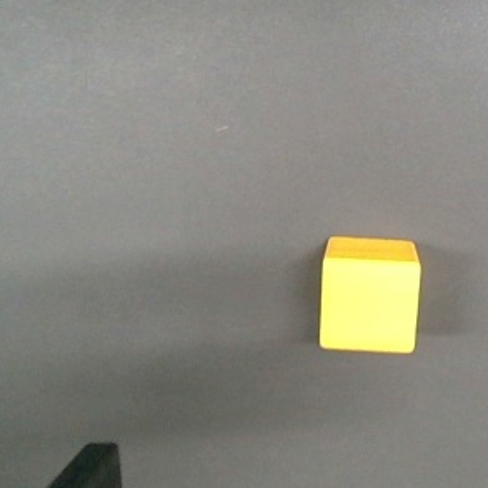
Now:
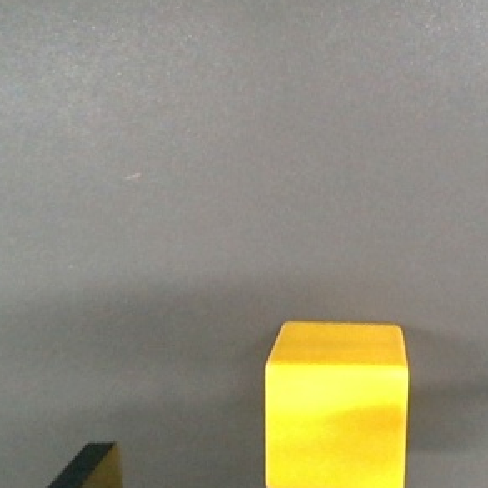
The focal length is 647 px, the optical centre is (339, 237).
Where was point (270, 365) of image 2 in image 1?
[326, 259]
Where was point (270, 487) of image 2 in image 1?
[322, 343]
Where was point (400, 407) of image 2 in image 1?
[413, 291]
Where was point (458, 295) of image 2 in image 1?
[456, 221]
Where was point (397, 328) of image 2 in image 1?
[411, 243]
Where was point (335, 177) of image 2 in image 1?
[370, 132]
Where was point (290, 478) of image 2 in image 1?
[336, 339]
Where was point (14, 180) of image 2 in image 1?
[135, 128]
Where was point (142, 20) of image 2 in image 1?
[234, 13]
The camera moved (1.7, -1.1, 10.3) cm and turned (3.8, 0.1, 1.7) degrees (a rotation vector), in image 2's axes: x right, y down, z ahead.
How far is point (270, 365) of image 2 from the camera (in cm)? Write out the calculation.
In image 1: (326, 259)
Lens distortion: small
With the camera's turn undone = (326, 259) rotated by (-3.8, -0.1, -1.7) degrees = (326, 303)
Parallax in y = 303 − 365 = -62 px
Pixels from centre = 303 − 237 = 66 px
Depth = (focal length × move down − pixels from centre × move ahead) / parallax = (647 × (-1.1) − 66 × 10.3) / (-62) = (-711.7 − 679.8) / (-62) = -1391.5 / (-62) = 22.4 cm
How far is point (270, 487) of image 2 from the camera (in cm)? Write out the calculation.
In image 1: (322, 343)
Lens distortion: small
With the camera's turn undone = (322, 343) rotated by (-3.8, -0.1, -1.7) degrees = (324, 388)
Parallax in y = 388 − 487 = -99 px
Pixels from centre = 388 − 237 = 151 px
Depth = (focal length × move down − pixels from centre × move ahead) / parallax = (647 × (-1.1) − 151 × 10.3) / (-99) = (-711.7 − 1555.3) / (-99) = -2267 / (-99) = 22.9 cm
